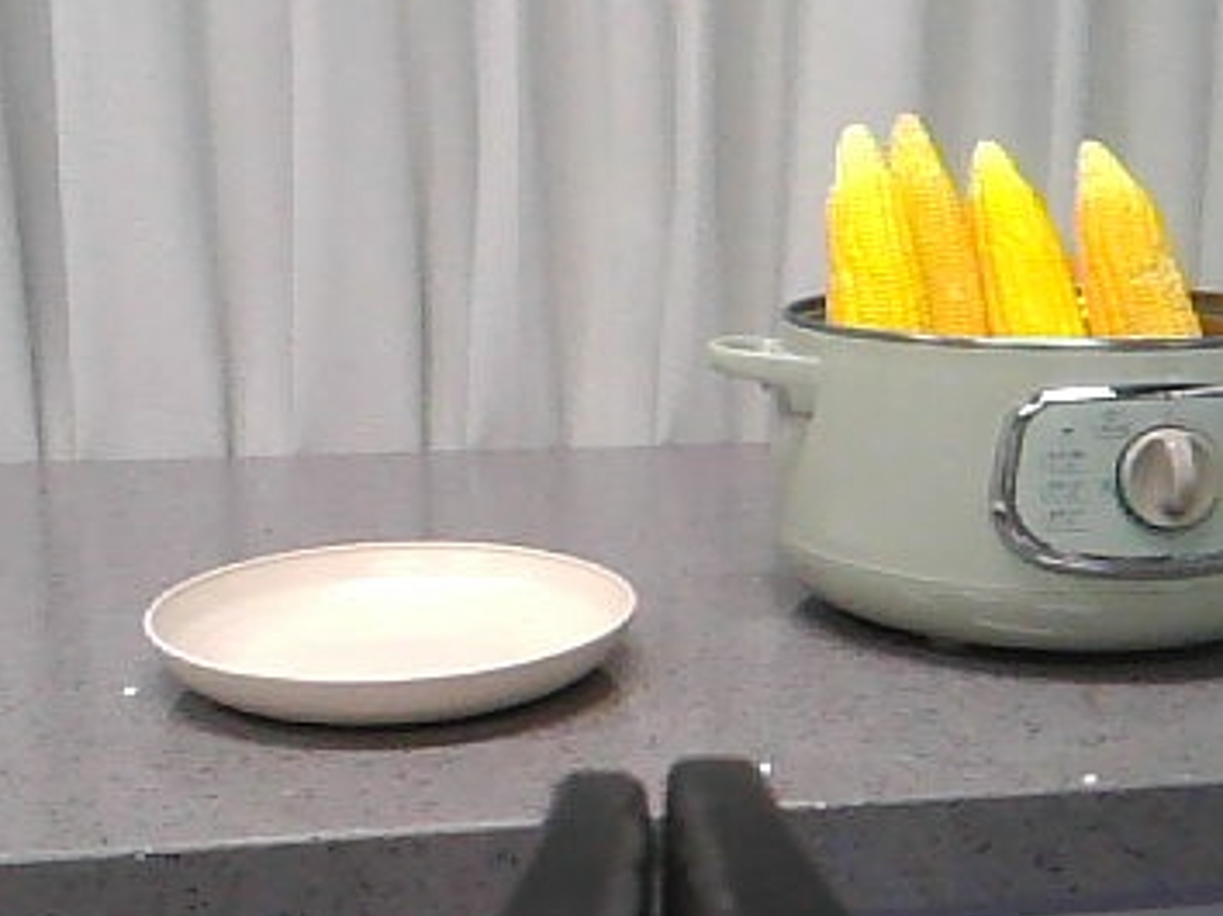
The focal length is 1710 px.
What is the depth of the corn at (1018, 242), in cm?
83.4
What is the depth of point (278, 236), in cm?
113.9
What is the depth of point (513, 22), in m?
1.103
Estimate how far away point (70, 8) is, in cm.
107.2
